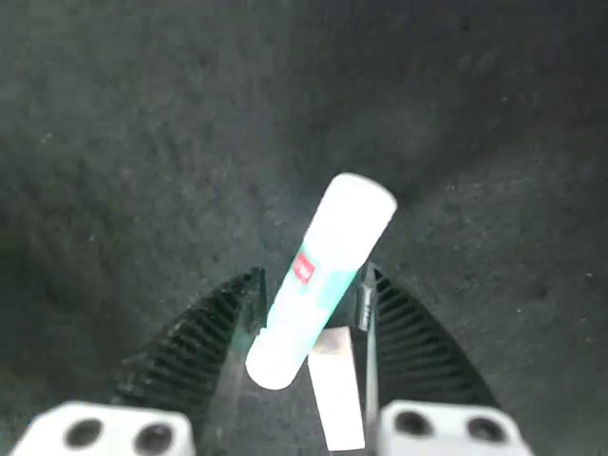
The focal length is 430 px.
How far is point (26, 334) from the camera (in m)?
0.179
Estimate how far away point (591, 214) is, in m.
0.135
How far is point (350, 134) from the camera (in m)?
0.124
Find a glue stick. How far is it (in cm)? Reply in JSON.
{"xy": [355, 209], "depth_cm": 12.1}
